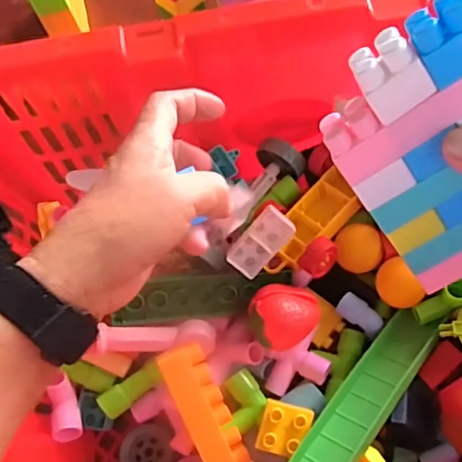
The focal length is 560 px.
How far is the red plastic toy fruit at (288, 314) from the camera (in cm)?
39.0
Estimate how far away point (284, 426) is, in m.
0.355
